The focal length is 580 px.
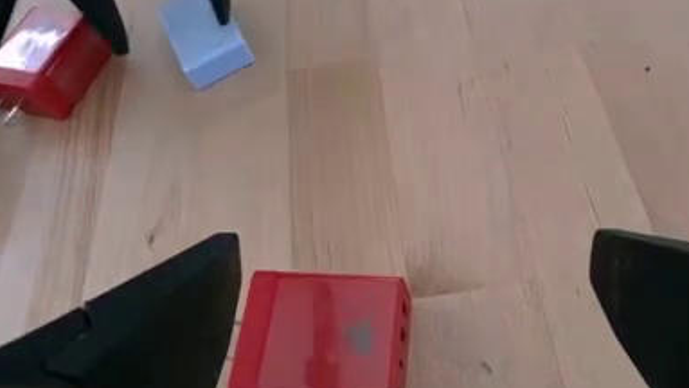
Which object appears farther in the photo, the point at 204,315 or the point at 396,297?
the point at 396,297

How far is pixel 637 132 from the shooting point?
9.33 inches

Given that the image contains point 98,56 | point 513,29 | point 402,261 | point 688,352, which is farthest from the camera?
point 98,56

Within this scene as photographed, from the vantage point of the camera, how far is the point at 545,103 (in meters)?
0.254

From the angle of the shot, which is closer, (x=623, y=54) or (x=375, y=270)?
(x=375, y=270)

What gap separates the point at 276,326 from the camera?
20.2 centimetres

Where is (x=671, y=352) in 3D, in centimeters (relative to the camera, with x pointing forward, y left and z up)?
(8.4, -4.8, -2.3)

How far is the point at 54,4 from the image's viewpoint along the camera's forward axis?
1.241ft

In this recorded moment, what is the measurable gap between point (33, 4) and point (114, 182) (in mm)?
178

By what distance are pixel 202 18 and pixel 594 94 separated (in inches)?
7.96

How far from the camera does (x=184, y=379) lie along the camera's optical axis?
0.279 feet

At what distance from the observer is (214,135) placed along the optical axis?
288 mm

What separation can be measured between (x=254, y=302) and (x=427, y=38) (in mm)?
160

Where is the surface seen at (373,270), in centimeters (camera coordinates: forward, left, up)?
(23.4, -1.2, -3.0)

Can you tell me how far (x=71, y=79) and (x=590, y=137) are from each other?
0.263 metres

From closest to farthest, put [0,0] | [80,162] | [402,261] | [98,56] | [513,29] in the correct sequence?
[402,261]
[513,29]
[80,162]
[98,56]
[0,0]

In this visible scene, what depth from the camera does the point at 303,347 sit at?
196 millimetres

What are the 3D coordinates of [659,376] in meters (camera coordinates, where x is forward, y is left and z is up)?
(0.088, -0.048, -0.028)

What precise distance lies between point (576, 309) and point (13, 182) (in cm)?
27.4

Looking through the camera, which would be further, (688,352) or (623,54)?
(623,54)

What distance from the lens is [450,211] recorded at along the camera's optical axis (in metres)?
0.239

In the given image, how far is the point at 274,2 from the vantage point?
12.93 inches

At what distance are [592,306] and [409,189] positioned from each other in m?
0.085
